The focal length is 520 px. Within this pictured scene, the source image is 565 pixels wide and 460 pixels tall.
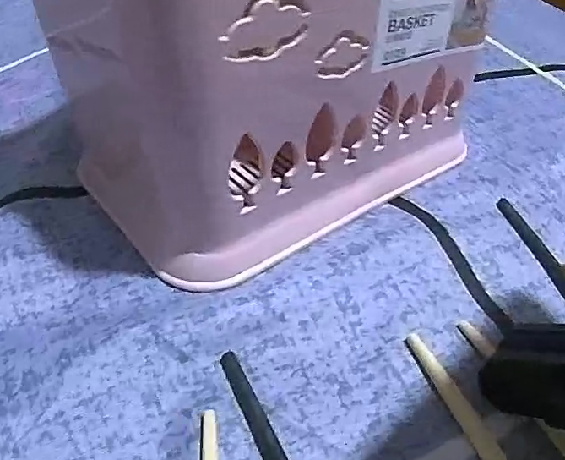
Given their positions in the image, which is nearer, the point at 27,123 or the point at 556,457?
the point at 556,457

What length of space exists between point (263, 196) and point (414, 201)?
64 millimetres

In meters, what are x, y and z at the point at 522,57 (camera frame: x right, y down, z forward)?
(0.156, -0.121, 0.302)

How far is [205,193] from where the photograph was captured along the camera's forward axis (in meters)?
0.141

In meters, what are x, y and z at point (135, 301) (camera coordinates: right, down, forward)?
(-0.045, 0.021, 0.153)

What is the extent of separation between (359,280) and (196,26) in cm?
9.2

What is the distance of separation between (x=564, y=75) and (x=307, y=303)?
25.8 centimetres

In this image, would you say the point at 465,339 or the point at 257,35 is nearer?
the point at 257,35

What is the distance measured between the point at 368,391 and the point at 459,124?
4.91 inches

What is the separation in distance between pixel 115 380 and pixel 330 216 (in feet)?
0.290

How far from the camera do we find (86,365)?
13.5 centimetres

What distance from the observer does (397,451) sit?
0.124 m

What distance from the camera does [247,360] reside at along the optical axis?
0.460 ft

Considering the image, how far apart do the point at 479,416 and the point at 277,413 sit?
5.8 cm

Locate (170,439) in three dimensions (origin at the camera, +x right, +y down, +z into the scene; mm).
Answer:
(-29, 53, 123)

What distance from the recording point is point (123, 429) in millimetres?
123

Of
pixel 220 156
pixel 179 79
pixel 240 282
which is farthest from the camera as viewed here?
pixel 240 282

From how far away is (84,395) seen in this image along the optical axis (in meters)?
0.128

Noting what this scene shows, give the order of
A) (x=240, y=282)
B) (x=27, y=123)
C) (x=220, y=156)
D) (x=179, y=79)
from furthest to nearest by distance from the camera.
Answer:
1. (x=27, y=123)
2. (x=240, y=282)
3. (x=220, y=156)
4. (x=179, y=79)

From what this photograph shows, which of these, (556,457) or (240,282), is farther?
(240,282)

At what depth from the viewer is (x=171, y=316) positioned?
149 mm

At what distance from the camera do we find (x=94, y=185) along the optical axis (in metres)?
0.184

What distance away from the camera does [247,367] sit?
0.455 ft
